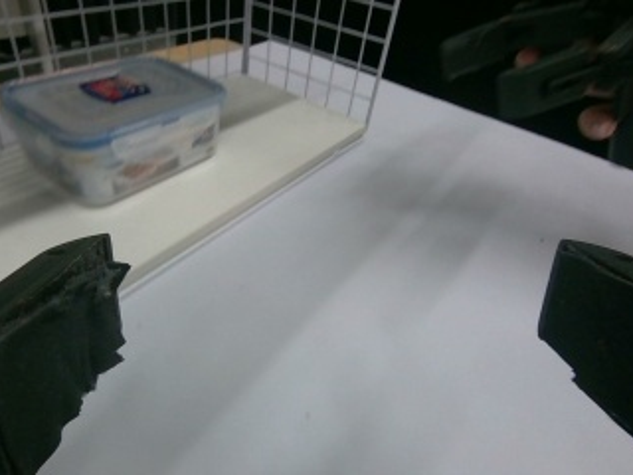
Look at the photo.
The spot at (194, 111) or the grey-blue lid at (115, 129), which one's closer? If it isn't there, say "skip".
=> the grey-blue lid at (115, 129)
